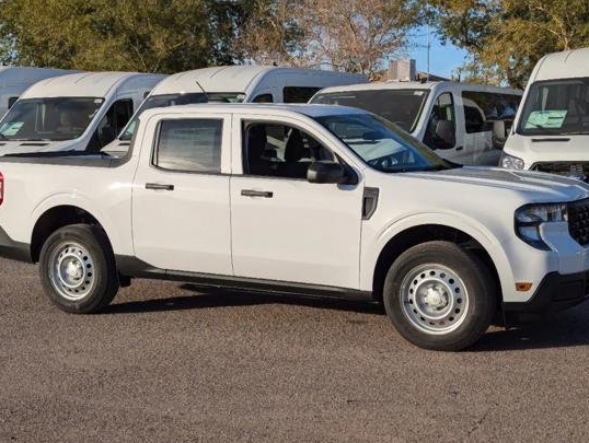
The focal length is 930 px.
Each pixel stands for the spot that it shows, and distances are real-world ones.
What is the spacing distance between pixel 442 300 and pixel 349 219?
871 millimetres

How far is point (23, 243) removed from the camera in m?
8.10

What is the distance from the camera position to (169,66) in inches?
1238

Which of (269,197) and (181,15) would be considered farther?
(181,15)

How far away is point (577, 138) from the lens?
1061cm

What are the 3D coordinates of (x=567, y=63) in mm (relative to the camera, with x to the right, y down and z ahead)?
(3388, -1955, 11587)

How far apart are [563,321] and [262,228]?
253 centimetres

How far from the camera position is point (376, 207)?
6619mm

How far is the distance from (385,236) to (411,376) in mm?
1093

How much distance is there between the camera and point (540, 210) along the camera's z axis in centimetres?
632

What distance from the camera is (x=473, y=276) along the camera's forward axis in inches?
247

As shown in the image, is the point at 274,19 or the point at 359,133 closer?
the point at 359,133

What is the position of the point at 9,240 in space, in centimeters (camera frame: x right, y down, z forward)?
(-251, 16, 819)

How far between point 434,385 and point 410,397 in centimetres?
29

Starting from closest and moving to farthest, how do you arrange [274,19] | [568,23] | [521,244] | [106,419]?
[106,419] < [521,244] < [568,23] < [274,19]

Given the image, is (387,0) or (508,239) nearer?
(508,239)

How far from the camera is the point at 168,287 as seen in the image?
29.7 feet

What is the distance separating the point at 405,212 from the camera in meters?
6.51

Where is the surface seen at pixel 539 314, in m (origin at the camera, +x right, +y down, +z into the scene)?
(1.68, 0.64, 6.45)

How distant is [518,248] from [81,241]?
358cm

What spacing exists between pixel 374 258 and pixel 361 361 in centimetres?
76

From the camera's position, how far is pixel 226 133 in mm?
7260

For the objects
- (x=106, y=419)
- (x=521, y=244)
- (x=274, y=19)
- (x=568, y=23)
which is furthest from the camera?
(x=274, y=19)
